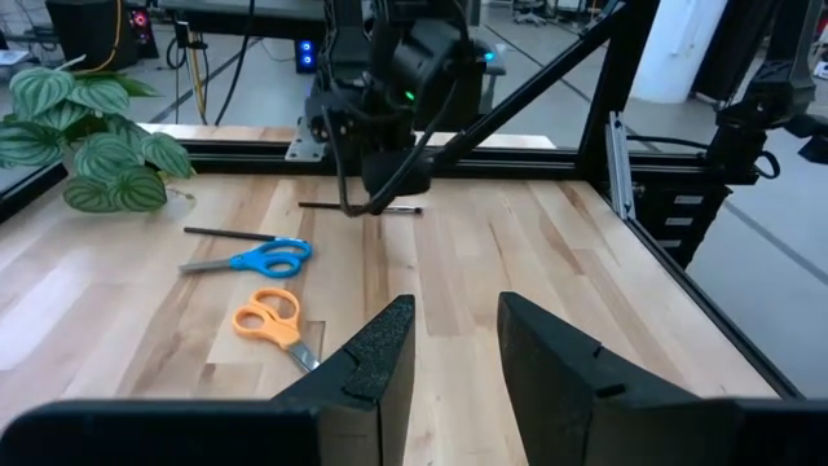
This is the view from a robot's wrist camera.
Does moving the orange scissors near (277,330) to the image centre require decreasing its x-coordinate? no
If x were measured rightward from the left edge, which of the orange scissors near (277,330) and the image centre would have the higher x, the object or the centre? the centre
